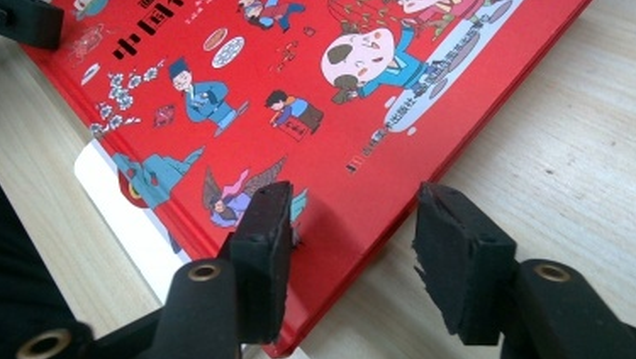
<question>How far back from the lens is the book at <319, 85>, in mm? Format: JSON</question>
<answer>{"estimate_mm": 122}</answer>
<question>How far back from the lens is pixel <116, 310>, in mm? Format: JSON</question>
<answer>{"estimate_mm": 147}</answer>
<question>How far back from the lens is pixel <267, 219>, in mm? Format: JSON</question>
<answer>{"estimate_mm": 75}</answer>
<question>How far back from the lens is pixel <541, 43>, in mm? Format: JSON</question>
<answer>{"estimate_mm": 101}</answer>
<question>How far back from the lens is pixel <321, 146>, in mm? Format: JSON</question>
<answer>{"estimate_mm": 108}</answer>
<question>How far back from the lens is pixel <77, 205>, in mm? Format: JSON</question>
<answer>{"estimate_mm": 177}</answer>
